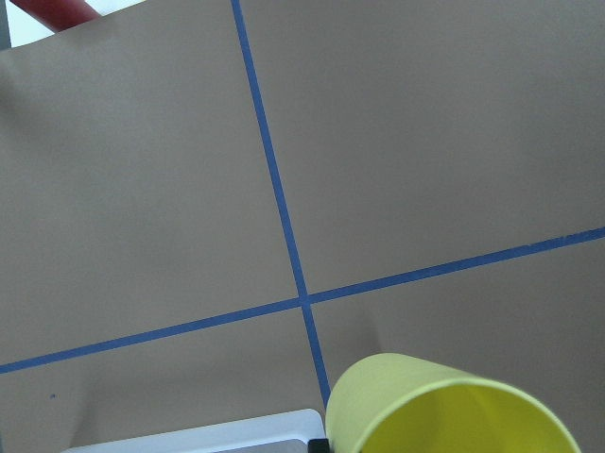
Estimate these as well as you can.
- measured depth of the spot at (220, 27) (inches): 20
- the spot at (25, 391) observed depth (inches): 20
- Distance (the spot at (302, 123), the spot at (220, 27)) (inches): 6
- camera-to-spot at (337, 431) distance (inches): 7
